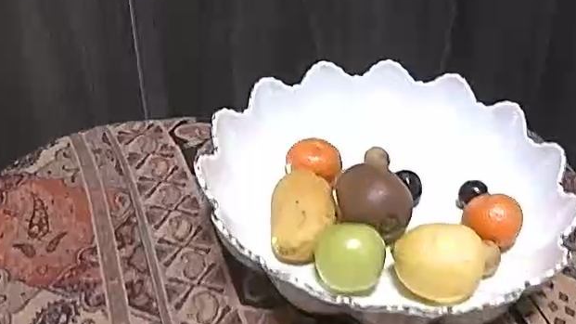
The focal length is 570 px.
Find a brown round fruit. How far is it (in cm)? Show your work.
Position in the image: (373, 195)
Opposite edges: (336, 182), (411, 215)
Size in the image = sqrt((411 - 336)^2 + (215 - 182)^2) = 82 px
Real size ≈ 6.0 cm
Depth = focal length * real size / size in the image = 570 * 6.0 / 82 = 41.7 cm
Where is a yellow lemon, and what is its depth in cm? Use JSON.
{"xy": [437, 263], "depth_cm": 35.1}
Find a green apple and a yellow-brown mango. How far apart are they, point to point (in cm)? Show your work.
Green apple: at (349, 257), depth ≈ 36.5 cm
Yellow-brown mango: at (300, 214), depth ≈ 40.2 cm
Offset across the image ≈ 4.0 cm
Depth offset = 40.2 - 36.5 = 3.7 cm
Distance = sqrt(offset across the image^2 + depth offset^2) = sqrt(4.0^2 + 3.7^2) = 5.4 cm
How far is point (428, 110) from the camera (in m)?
0.491
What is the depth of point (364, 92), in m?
0.502
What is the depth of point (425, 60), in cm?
77.1
